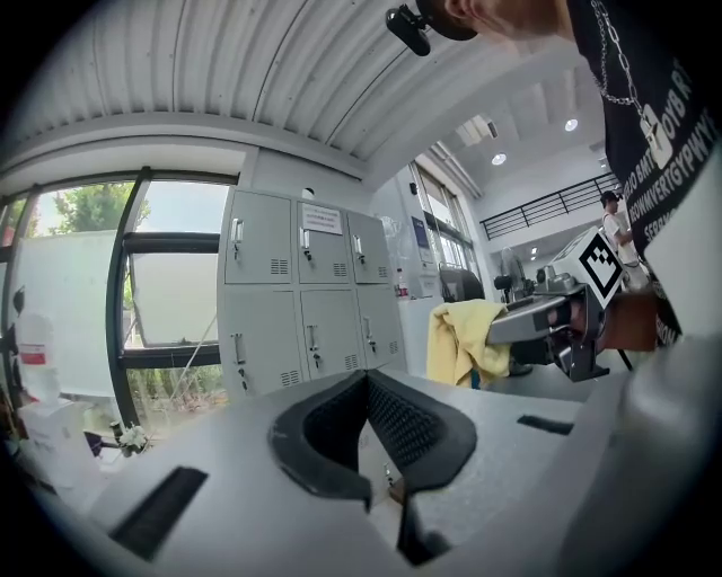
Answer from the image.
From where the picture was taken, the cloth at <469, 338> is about 15 centimeters away.
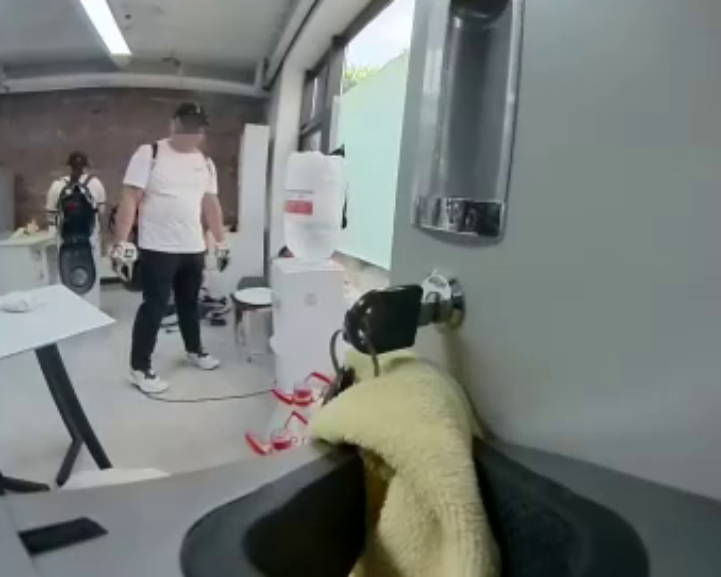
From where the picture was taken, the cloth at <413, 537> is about 8 centimeters away.
